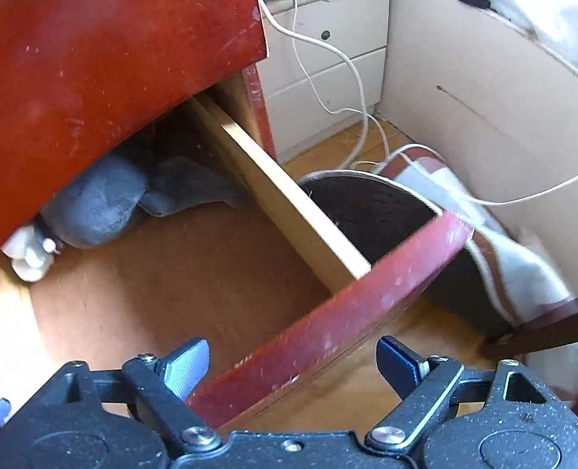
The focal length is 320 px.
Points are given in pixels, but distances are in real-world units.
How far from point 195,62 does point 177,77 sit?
1.6 cm

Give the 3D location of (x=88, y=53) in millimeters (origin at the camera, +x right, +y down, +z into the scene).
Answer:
(-115, -110, 139)

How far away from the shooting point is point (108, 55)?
14.9 centimetres

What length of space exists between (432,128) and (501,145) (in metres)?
0.190

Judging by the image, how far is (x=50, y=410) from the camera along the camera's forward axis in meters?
0.049

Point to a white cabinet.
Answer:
[351,26]

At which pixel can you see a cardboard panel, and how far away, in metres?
(492, 111), 0.517 metres

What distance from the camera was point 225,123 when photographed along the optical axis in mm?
252

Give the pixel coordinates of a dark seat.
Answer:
(375, 215)

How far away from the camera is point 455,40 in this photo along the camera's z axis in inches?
18.99

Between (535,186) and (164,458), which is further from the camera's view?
(535,186)

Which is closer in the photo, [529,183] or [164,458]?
[164,458]

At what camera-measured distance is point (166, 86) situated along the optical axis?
192 millimetres

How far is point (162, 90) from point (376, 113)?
2.496 ft

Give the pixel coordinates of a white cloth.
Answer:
(526, 267)

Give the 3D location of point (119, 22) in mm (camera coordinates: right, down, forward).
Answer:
(-95, -125, 136)

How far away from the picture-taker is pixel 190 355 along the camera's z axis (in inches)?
4.14

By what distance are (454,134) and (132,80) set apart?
679 millimetres

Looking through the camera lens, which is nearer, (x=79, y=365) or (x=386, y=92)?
(x=79, y=365)

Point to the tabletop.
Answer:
(81, 77)

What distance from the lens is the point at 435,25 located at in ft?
1.631

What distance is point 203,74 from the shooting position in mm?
202
